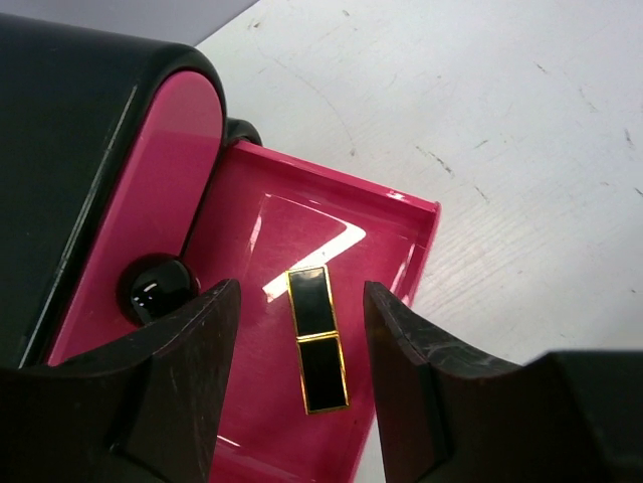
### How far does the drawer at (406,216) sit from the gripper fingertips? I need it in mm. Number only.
92

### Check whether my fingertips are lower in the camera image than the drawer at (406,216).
yes

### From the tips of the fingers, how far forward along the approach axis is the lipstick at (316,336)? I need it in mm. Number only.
10

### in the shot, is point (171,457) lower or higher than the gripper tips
lower

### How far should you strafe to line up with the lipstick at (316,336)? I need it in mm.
7 right

